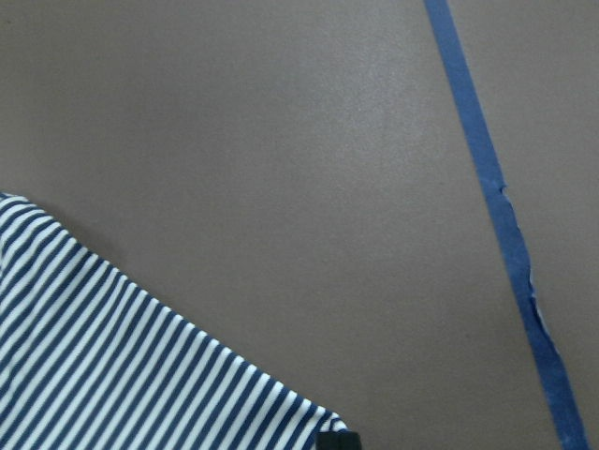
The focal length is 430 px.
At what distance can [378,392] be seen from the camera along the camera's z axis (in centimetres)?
17.0

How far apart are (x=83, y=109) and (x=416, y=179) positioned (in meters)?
0.164

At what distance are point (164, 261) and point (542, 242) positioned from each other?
16.0 cm

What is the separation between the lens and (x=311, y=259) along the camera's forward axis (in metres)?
0.185

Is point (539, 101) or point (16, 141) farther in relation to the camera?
point (16, 141)

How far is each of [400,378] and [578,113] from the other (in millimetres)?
136

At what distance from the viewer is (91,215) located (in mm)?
201

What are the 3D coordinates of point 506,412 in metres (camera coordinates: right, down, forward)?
(0.078, 0.071, 0.163)

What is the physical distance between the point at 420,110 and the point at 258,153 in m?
0.076

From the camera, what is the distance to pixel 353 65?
20.4cm

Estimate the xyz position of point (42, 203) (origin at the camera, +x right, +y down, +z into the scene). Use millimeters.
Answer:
(-123, -9, 206)

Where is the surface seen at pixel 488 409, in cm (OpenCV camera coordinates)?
(7.1, 7.0, 16.4)

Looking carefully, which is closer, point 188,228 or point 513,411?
point 513,411

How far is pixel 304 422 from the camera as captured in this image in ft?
0.548

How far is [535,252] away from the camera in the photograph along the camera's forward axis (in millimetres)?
175

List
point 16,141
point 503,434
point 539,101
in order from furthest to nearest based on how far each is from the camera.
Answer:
point 16,141 → point 539,101 → point 503,434

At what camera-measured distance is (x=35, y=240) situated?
0.610 feet

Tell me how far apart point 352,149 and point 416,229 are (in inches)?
1.78

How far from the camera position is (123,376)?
0.177m

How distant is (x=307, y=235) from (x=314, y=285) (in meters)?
0.022

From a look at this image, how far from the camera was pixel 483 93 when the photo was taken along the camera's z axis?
0.633 feet

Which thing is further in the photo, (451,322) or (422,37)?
(422,37)

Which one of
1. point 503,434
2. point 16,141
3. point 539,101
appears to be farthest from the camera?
point 16,141
